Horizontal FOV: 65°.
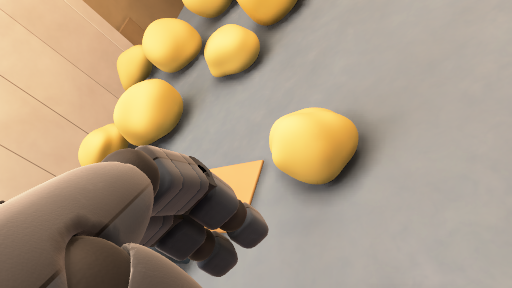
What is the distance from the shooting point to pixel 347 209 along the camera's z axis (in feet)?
2.17

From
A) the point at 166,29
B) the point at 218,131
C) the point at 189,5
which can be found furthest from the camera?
the point at 189,5

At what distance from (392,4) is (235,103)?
462 mm

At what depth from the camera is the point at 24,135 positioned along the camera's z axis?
5.566 feet

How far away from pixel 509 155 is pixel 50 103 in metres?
1.79

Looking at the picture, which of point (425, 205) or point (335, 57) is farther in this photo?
point (335, 57)

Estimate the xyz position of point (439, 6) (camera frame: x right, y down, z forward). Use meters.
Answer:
(0.366, -0.275, 0.800)

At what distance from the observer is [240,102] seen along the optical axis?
1088mm

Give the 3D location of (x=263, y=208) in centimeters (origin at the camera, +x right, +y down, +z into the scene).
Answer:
(1.5, 12.7, 79.0)

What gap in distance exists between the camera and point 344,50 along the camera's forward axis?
3.017ft

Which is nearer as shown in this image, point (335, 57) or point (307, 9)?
point (335, 57)

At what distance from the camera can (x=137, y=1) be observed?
2.30m

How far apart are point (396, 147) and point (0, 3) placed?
1.79 meters

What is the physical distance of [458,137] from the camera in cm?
60.6

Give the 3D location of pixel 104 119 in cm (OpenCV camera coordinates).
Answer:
(-74.9, -12.1, 197.9)

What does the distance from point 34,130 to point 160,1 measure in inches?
44.47

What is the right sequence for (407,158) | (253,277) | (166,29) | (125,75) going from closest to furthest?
(407,158) < (253,277) < (166,29) < (125,75)

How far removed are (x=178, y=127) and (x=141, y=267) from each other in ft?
3.93

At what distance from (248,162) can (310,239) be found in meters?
0.27

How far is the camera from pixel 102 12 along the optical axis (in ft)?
6.96

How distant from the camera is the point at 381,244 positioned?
23.07 inches

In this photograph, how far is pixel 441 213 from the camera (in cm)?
55.5

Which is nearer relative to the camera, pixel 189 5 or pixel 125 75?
pixel 189 5
